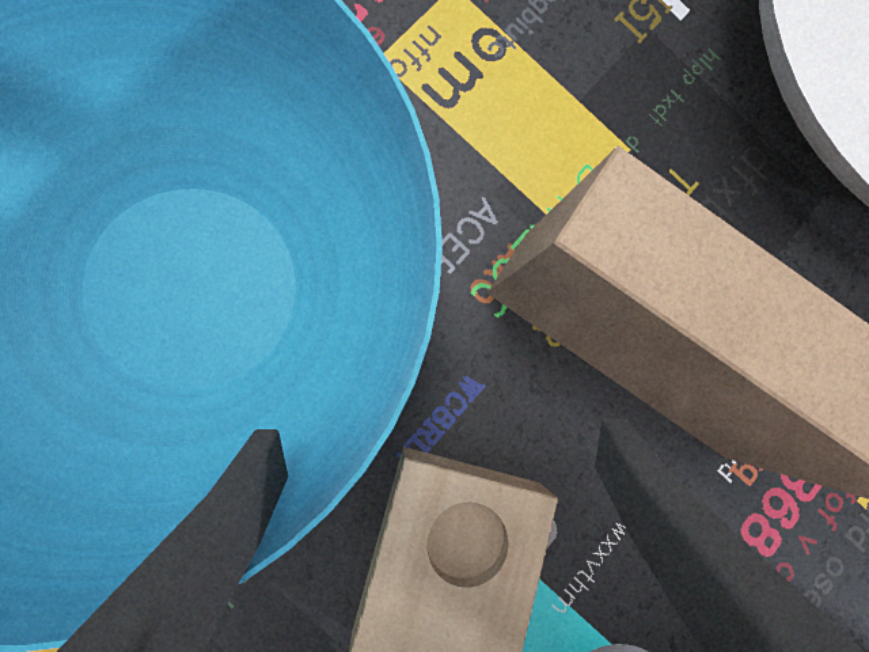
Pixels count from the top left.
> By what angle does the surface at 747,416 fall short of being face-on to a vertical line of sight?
approximately 90 degrees
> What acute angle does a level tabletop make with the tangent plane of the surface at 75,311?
approximately 33 degrees
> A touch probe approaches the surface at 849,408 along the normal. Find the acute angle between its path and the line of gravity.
approximately 0 degrees
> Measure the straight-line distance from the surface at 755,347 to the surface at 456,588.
approximately 109 mm
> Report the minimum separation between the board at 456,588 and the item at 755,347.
approximately 48 mm
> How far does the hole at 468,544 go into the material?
approximately 6 mm
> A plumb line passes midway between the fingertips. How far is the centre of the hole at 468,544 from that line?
approximately 39 mm
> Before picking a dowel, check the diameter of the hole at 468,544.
approximately 26 mm
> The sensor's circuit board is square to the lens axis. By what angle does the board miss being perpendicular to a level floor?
approximately 83 degrees
